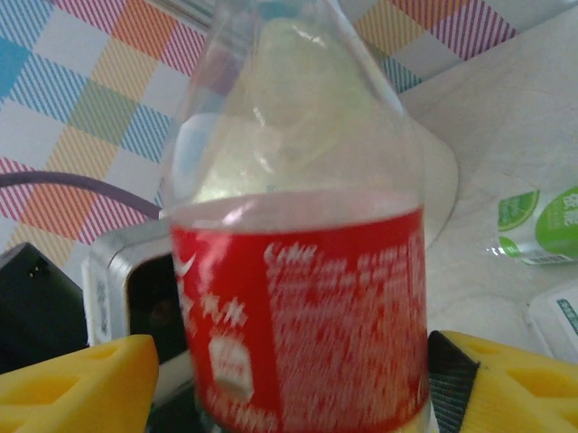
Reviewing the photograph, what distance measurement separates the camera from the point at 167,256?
0.105 meters

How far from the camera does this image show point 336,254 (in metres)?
0.068

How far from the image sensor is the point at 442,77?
0.582m

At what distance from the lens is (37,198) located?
1.823ft

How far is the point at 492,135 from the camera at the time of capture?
17.39 inches

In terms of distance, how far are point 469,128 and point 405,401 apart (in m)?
0.494

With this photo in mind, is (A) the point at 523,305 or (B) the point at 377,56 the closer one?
(A) the point at 523,305

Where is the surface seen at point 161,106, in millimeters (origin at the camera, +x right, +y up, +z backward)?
(-223, 200, -637)

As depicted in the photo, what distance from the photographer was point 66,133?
57.5cm

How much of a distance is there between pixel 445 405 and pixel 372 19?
591 mm

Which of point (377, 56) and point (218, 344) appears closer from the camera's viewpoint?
point (218, 344)

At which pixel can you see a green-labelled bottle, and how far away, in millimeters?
(537, 225), 290 millimeters

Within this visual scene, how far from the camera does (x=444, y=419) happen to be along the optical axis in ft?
0.274

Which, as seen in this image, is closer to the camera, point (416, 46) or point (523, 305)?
point (523, 305)

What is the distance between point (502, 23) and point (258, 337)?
1.881ft

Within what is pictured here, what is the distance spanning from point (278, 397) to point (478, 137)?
0.488m

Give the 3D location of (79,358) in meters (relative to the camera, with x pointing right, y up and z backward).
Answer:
(-0.044, -0.030, -0.075)

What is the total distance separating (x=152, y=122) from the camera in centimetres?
63.0
